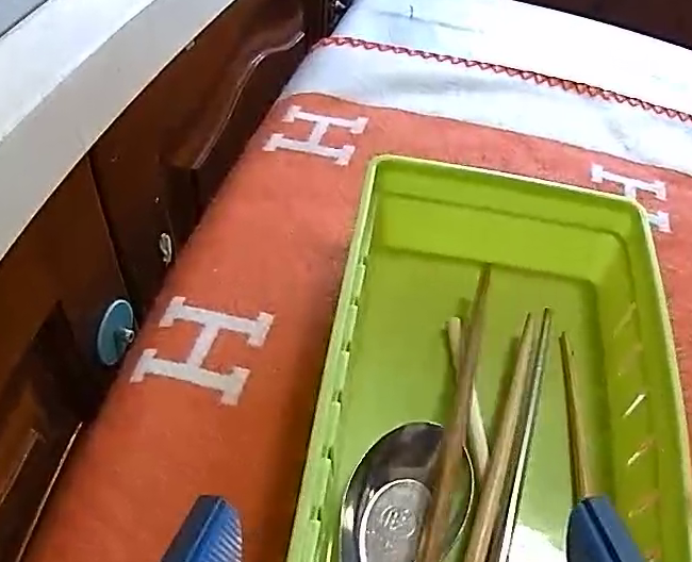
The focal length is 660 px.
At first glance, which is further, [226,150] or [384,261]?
[226,150]

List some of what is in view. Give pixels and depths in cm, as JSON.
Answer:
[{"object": "metal spoon", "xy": [389, 529], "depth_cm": 20.0}, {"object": "orange cloth", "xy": [229, 284], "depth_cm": 27.9}, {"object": "lime green tray", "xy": [660, 359], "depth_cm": 21.1}]

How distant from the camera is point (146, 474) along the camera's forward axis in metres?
0.219

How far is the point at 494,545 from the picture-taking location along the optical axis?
194 millimetres

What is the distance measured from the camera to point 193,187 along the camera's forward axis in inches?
16.26

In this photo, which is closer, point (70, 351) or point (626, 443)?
point (626, 443)

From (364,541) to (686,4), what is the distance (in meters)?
0.985

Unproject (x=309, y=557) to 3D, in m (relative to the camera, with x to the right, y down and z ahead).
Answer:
(-0.011, 0.077, 0.172)

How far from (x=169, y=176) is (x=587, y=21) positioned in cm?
36.8

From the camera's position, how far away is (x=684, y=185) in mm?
349

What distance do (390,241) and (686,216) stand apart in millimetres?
174

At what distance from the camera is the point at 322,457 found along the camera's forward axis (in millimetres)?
182

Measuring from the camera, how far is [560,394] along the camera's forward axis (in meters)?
0.247

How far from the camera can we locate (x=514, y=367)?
0.247m

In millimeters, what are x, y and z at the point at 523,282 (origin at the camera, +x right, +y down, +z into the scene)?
(79, 0, 284)

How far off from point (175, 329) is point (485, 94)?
0.247 metres

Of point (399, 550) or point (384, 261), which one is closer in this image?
point (399, 550)

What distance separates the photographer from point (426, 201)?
27.8 cm
